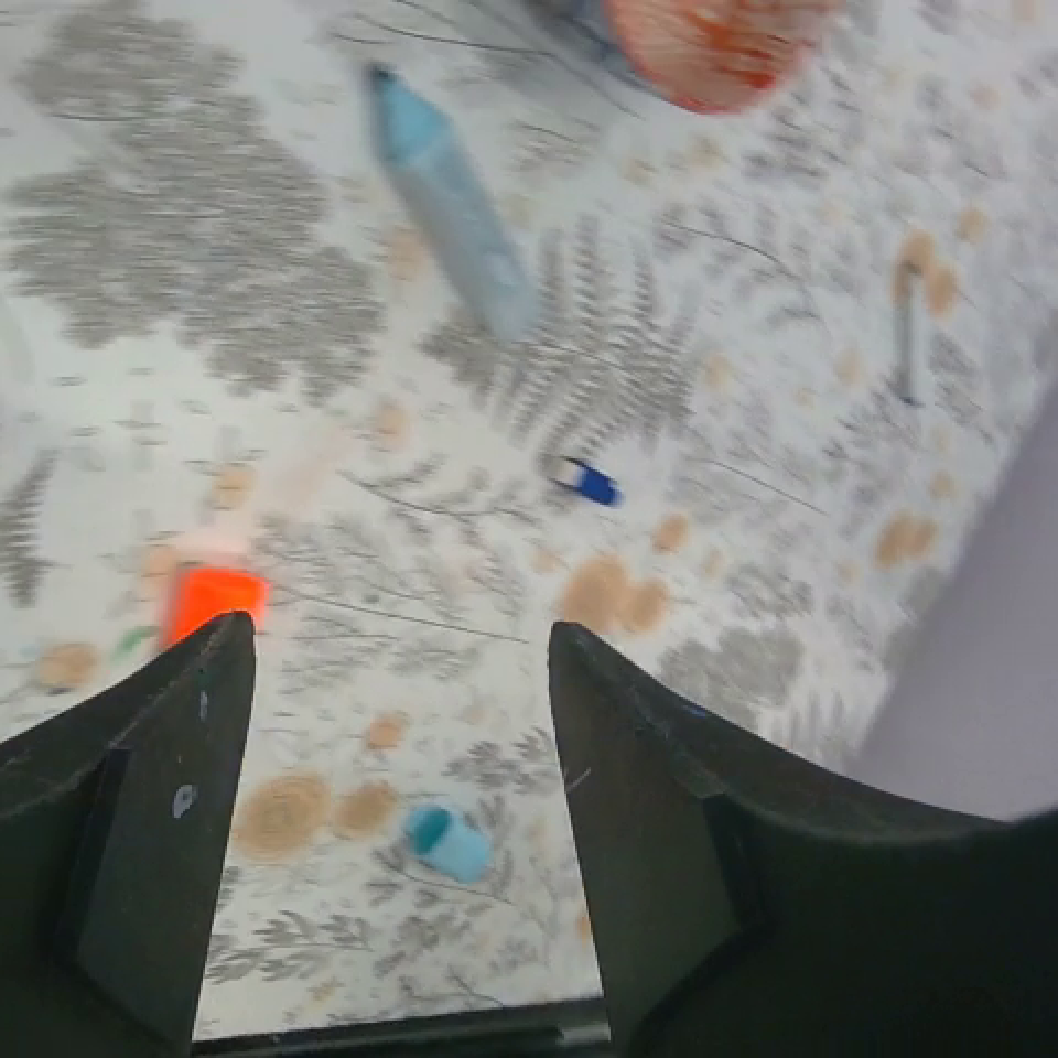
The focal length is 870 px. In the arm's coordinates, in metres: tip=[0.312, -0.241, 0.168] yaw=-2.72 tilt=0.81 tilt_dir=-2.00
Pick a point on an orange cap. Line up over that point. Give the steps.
Orange cap: at (206, 594)
Where the gripper would land: (102, 454)
Offset right in the image: about 0.023 m
Offset up in the image: about -0.048 m
Image right, in the arm's axes = (cos(yaw), sin(yaw)) = (cos(-2.72), sin(-2.72)) = (-0.912, -0.409)
Image up, in the arm's axes = (-sin(yaw), cos(yaw)) = (0.409, -0.912)
Move = offset right * image right + offset up * image up = 0.023 * (-0.912, -0.409) + (-0.048) * (0.409, -0.912) = (-0.041, 0.034) m
New position = tip + move = (0.312, -0.241) + (-0.041, 0.034) = (0.271, -0.207) m
Distance to move = sqrt((-0.041)^2 + 0.034^2) = 0.053 m
Lined up before moving (within 0.02 m)? 0.053 >= 0.02, so no
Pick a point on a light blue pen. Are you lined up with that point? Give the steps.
Light blue pen: at (439, 188)
Where the gripper would land: (102, 454)
Offset right in the image: about 0.110 m
Offset up in the image: about 0.074 m
Image right, in the arm's axes = (cos(yaw), sin(yaw)) = (cos(-2.72), sin(-2.72)) = (-0.912, -0.409)
Image up, in the arm's axes = (-sin(yaw), cos(yaw)) = (0.409, -0.912)
Move = offset right * image right + offset up * image up = 0.110 * (-0.912, -0.409) + 0.074 * (0.409, -0.912) = (-0.070, -0.112) m
New position = tip + move = (0.312, -0.241) + (-0.070, -0.112) = (0.242, -0.353) m
Distance to move = sqrt((-0.070)^2 + (-0.112)^2) = 0.132 m
Lined up (within 0.02 m)? 0.132 >= 0.02, so no
